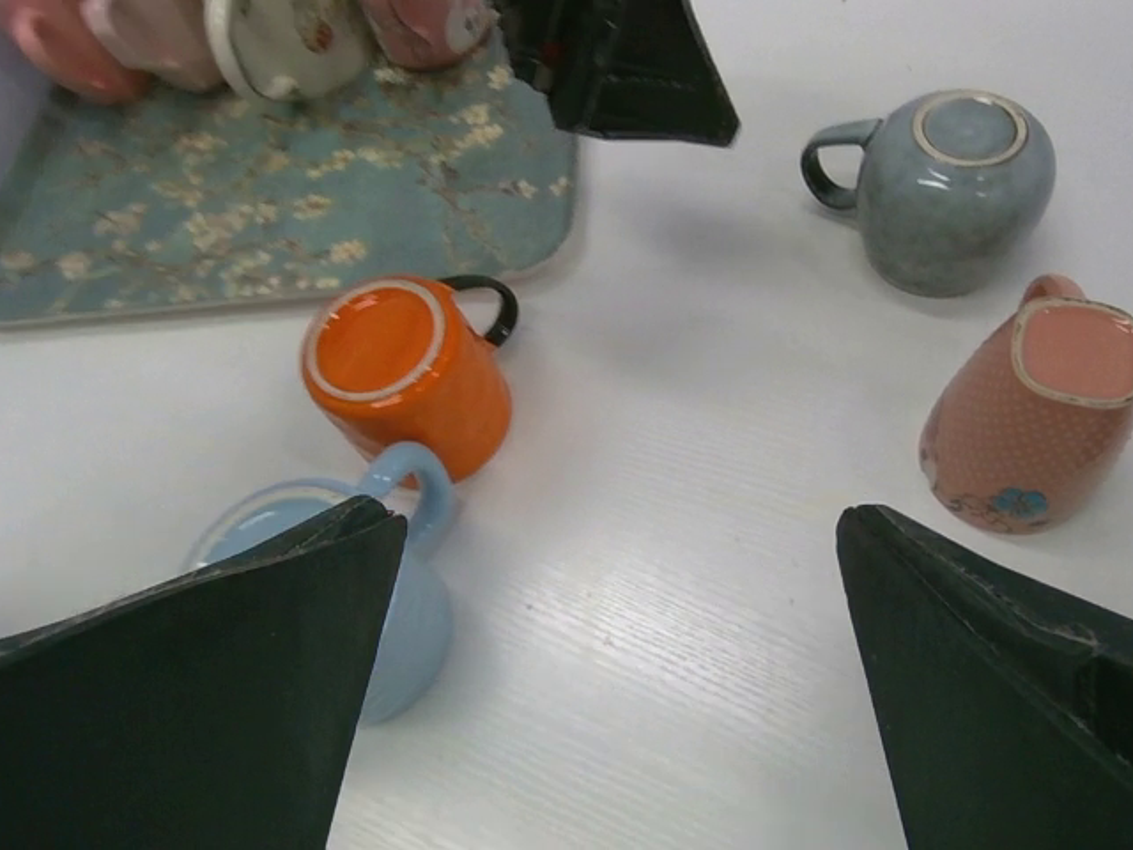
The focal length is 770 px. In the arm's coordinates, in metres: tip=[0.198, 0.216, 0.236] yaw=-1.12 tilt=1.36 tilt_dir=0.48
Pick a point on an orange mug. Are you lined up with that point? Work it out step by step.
Orange mug: pixel (402, 379)
Spot straight below the gripper: (701, 694)
Gap right in the picture ≈ -0.126 m
Gap up in the picture ≈ 0.129 m
Picture right, in the arm's axes = (cos(yaw), sin(yaw)) = (cos(-1.12), sin(-1.12)) = (0.436, -0.900)
Picture up, in the arm's axes = (-sin(yaw), cos(yaw)) = (0.900, 0.436)
Move = gap right × picture right + gap up × picture up = -0.126 × (0.436, -0.900) + 0.129 × (0.900, 0.436) = (0.061, 0.170) m
New position = tip + move = (0.198, 0.216) + (0.061, 0.170) = (0.259, 0.386) m
Length of the move = √(0.061² + 0.170²) = 0.181 m
Lined up (within 0.02 m)? 0.181 ≥ 0.02, so no
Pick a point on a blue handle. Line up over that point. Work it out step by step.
Blue handle: pixel (408, 459)
Spot straight below the gripper: (701, 694)
Gap right in the picture ≈ -0.127 m
Gap up in the picture ≈ 0.097 m
Picture right, in the arm's axes = (cos(yaw), sin(yaw)) = (cos(-1.12), sin(-1.12)) = (0.436, -0.900)
Picture up, in the arm's axes = (-sin(yaw), cos(yaw)) = (0.900, 0.436)
Move = gap right × picture right + gap up × picture up = -0.127 × (0.436, -0.900) + 0.097 × (0.900, 0.436) = (0.032, 0.157) m
New position = tip + move = (0.198, 0.216) + (0.032, 0.157) = (0.230, 0.373) m
Length of the move = √(0.032² + 0.157²) = 0.160 m
Lined up already (within 0.02 m)? 0.160 ≥ 0.02, so no
